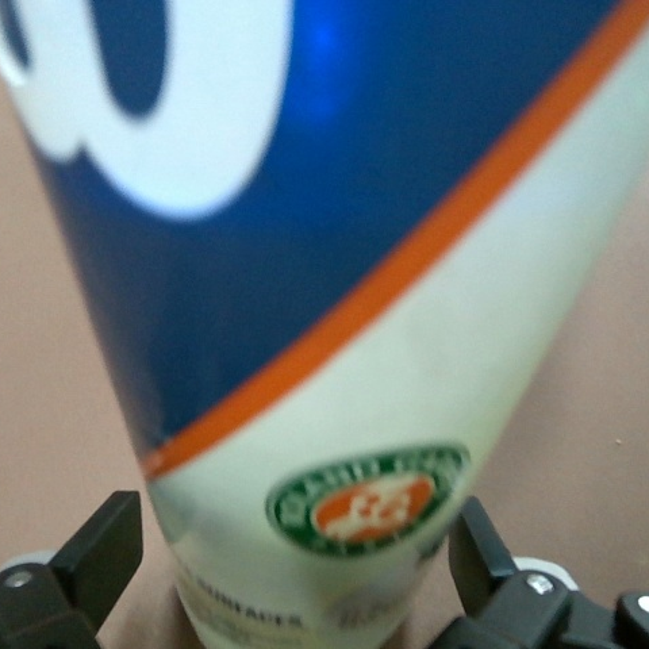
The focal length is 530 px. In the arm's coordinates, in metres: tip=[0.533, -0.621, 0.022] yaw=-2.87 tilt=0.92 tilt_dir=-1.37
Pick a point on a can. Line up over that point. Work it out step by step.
Can: pixel (340, 338)
Spot straight below the gripper: (295, 561)
Error right in the image ≈ 0.004 m
Error up in the image ≈ -0.023 m, ignoring height (the point only appears above the landing spot because of the viewpoint)
Image right, in the arm's axes = (cos(yaw), sin(yaw)) = (cos(-2.87), sin(-2.87)) = (-0.963, -0.268)
Image up, in the arm's axes = (-sin(yaw), cos(yaw)) = (0.268, -0.963)
Move = error right × image right + error up × image up = 0.004 × (-0.963, -0.268) + (-0.023) × (0.268, -0.963) = (-0.010, 0.021) m
Target = tip + move = (0.533, -0.621) + (-0.010, 0.021) = (0.523, -0.600) m
Length of the move = √((-0.010)² + 0.021²) = 0.023 m
Lined up before moving (within 0.02 m)? 0.023 ≥ 0.02, so no
